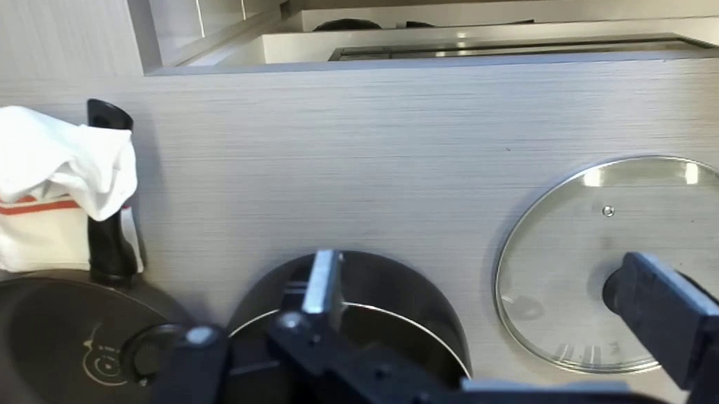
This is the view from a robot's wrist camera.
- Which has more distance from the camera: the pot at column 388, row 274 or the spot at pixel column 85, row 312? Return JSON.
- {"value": "spot at pixel column 85, row 312"}
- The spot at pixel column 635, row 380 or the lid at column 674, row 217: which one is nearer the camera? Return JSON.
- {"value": "lid at column 674, row 217"}
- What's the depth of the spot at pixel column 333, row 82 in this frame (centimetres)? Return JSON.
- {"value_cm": 44.8}
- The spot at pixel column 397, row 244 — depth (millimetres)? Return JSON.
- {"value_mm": 505}
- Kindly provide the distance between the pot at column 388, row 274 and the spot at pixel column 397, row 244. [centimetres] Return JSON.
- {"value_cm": 4.6}
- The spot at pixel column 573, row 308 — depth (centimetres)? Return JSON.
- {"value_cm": 51.7}
